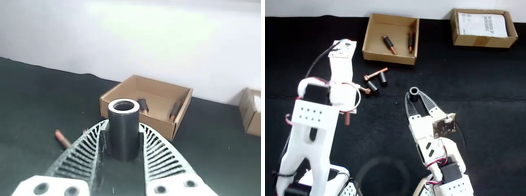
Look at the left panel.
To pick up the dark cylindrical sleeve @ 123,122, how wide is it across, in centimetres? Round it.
2 cm
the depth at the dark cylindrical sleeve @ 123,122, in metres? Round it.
0.11 m
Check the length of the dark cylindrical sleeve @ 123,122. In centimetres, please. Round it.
4 cm
